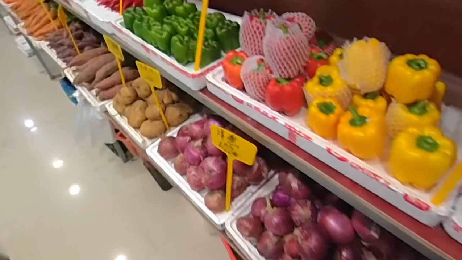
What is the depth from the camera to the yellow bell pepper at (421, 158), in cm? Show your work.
Opposite edges: (387, 158), (456, 158)
Actual span across the view ≈ 12.6 cm
Span in pixels = 456 - 387 = 69 px
Focal length ≈ 260 px
Depth = focal length * actual span / span in pixels = 260 * 12.6 / 69 = 47.5 cm
